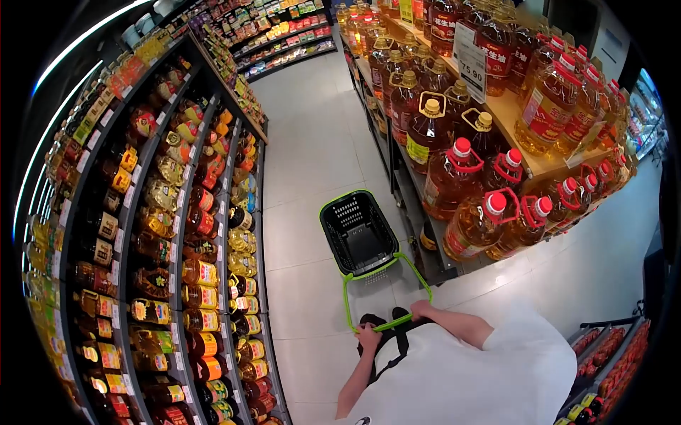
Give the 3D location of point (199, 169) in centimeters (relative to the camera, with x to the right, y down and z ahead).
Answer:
(-107.8, -29.4, 132.0)

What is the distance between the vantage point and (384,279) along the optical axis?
1576mm

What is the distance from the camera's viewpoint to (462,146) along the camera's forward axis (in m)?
0.491

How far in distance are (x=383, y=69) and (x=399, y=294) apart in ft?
4.726

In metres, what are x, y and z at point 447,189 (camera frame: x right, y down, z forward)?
(0.322, -0.061, 0.638)

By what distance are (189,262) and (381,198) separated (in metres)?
1.539

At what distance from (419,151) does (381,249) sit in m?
1.019

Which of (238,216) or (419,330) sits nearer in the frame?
(419,330)

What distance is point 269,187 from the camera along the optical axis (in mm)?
2195

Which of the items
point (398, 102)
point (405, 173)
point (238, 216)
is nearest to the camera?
point (398, 102)

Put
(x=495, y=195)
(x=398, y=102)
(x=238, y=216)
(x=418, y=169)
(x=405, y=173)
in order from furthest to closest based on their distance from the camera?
(x=238, y=216) > (x=405, y=173) > (x=418, y=169) > (x=398, y=102) > (x=495, y=195)

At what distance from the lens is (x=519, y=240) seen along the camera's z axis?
477mm

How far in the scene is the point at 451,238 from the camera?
2.017 ft

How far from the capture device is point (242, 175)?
179.9 centimetres

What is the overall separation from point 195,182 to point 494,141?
1765 mm

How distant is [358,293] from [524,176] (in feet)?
4.429

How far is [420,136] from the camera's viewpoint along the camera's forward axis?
2.228 feet

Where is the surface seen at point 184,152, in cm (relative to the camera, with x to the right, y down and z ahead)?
(-103.7, -36.0, 107.4)

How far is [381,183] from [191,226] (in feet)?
5.046

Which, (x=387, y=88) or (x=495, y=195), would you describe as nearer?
(x=495, y=195)

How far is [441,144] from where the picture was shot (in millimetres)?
670

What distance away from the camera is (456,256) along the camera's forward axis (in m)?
0.693
